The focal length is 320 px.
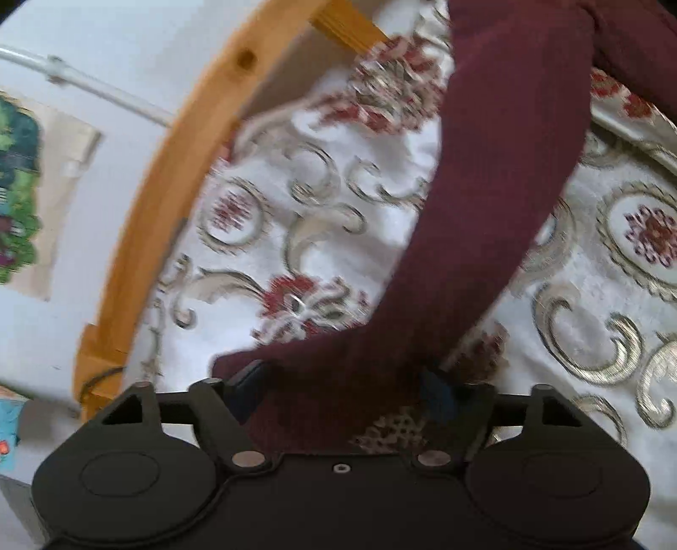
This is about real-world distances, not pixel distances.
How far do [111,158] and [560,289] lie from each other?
17.90 inches

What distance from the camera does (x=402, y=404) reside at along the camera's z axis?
158 mm

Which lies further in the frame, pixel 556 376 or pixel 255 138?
pixel 255 138

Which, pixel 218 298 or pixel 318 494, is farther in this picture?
pixel 218 298

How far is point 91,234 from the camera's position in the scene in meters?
0.318

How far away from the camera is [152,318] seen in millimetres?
224

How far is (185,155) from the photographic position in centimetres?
28.3

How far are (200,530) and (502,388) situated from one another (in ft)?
0.512

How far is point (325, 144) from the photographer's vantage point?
0.263 m

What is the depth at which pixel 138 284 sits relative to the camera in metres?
0.323

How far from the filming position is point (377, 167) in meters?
0.246

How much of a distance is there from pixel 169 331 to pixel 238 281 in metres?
0.066

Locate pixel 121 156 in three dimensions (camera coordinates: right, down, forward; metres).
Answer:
(-0.268, -0.166, 0.294)

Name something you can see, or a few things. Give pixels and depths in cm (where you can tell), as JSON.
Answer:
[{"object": "patterned bedspread", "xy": [304, 220], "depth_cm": 24.2}, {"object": "wooden bed rail", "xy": [169, 177], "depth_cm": 28.7}, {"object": "maroon garment", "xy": [503, 169]}]

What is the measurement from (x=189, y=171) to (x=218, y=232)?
0.109 metres

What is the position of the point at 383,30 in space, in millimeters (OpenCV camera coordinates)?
(53, -320, 288)

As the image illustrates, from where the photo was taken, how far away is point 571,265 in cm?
14.0

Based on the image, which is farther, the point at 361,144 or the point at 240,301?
the point at 361,144
